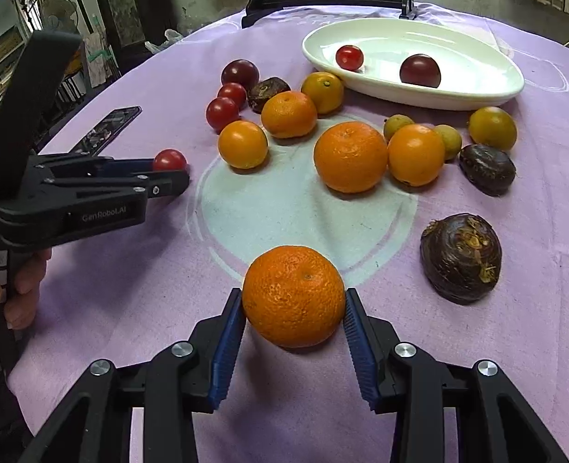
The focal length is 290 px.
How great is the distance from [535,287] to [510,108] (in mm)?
203

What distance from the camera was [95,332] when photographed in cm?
14.7

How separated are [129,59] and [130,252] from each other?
6.287ft

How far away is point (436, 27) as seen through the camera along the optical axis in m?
0.288

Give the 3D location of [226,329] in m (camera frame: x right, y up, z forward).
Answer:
(-0.020, -0.033, 0.091)

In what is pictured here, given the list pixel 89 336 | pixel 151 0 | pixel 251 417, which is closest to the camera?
pixel 251 417

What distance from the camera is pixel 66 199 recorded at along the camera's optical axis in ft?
0.337

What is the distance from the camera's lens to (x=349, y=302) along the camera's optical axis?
0.356 feet

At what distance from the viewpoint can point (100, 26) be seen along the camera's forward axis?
3.912ft

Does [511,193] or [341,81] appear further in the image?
[341,81]

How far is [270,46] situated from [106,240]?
360mm

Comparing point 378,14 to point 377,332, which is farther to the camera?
point 378,14

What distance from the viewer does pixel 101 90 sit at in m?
1.483

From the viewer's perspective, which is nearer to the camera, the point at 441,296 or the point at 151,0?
the point at 441,296

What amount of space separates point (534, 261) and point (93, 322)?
279 millimetres

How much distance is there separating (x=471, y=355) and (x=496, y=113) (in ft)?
0.563

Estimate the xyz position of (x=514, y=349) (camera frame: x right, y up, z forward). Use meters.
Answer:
(0.112, -0.059, 0.097)

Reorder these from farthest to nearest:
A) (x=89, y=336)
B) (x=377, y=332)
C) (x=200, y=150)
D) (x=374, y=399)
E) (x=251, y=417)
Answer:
(x=200, y=150) → (x=89, y=336) → (x=251, y=417) → (x=377, y=332) → (x=374, y=399)

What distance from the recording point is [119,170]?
190 millimetres

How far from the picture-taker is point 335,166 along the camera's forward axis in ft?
0.520

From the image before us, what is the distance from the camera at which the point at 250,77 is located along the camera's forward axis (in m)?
0.266

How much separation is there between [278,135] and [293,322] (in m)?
0.151

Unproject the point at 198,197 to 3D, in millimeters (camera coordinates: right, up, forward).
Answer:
(-62, 24, 199)
